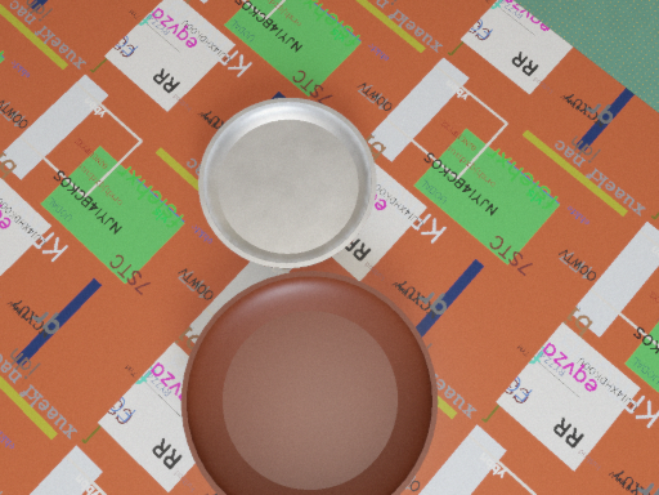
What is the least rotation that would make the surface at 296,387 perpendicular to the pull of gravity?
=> Roughly 0 deg
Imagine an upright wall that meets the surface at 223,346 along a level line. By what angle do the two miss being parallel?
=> Roughly 63 deg
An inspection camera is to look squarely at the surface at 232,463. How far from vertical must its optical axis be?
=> Roughly 24 deg
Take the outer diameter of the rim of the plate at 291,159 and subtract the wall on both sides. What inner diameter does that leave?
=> Roughly 16 cm
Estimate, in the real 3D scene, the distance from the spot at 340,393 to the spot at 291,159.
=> Roughly 23 cm
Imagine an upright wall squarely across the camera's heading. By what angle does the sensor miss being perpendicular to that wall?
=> Roughly 13 deg
